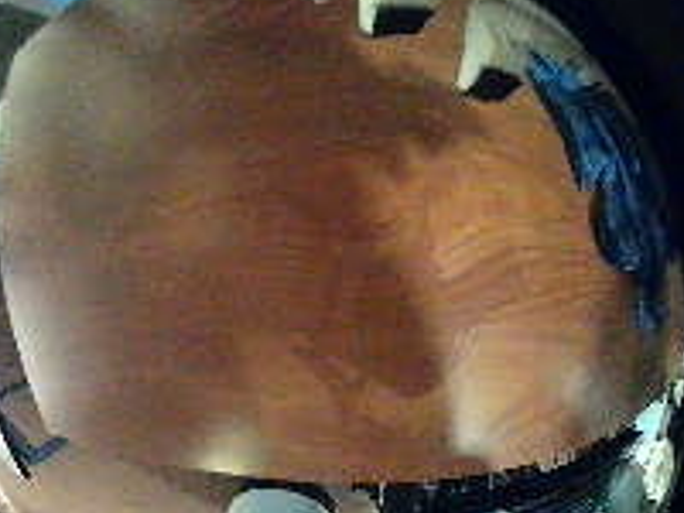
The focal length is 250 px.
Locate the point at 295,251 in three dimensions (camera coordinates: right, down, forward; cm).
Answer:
(-2.6, -0.3, 14.9)

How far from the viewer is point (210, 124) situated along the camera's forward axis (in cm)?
15.0

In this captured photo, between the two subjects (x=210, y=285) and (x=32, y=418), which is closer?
(x=210, y=285)

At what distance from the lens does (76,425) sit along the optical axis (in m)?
0.12

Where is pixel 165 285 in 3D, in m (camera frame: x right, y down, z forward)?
(-0.113, 0.013, 0.142)

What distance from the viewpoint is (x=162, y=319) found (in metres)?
0.14

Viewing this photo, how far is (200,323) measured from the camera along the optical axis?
0.469 ft

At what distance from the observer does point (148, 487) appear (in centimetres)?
75.1

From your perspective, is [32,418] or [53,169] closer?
[53,169]

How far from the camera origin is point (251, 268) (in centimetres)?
14.7

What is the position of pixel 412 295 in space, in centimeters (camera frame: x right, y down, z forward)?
(4.1, 2.1, 15.3)

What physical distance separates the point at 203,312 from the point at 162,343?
43mm

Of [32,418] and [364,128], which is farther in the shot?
[32,418]

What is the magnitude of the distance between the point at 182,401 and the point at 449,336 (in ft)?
0.62

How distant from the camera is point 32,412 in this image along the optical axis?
26.36 inches

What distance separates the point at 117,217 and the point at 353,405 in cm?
21.1

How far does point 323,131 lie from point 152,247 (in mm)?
130

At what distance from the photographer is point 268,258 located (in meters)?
0.15

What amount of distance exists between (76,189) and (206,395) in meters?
0.20

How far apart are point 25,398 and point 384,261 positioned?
2449mm

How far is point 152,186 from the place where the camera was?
14.5cm
